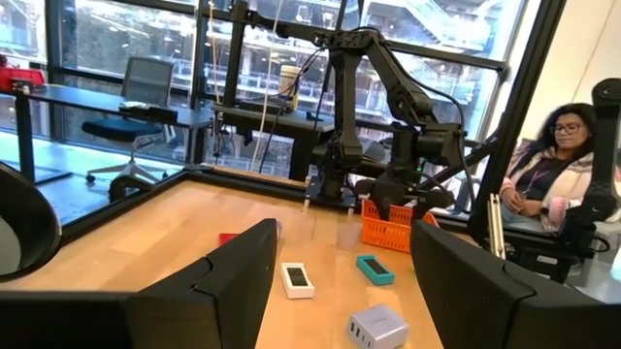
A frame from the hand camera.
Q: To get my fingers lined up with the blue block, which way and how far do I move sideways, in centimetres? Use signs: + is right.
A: 9.8
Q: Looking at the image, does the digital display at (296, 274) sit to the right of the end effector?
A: no
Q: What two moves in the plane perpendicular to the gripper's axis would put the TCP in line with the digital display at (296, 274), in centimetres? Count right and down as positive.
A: (-3.6, 23.2)
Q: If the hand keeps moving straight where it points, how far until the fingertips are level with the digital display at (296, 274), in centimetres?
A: 28.3
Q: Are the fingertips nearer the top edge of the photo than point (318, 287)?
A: yes
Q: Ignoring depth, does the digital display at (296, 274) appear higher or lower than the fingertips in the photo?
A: lower
